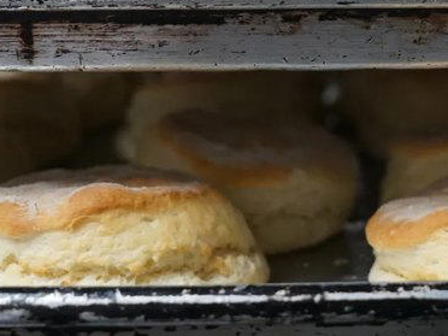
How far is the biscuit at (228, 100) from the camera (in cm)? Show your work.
Endpoints: (119, 131), (322, 81)
True size: about 6.7 cm
Apparent size = sqrt((322 - 119)^2 + (131 - 81)^2) = 209 px
Focal length: about 1860 px
Distance from the camera = focal length * true size / apparent size = 1860 * 6.7 / 209 = 59.6 cm
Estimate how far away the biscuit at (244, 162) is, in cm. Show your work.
Endpoints: (167, 113), (334, 233)
True size: about 5.7 cm
Apparent size = sqrt((334 - 167)^2 + (233 - 113)^2) = 206 px
Distance from the camera = focal length * true size / apparent size = 1860 * 5.7 / 206 = 51.5 cm
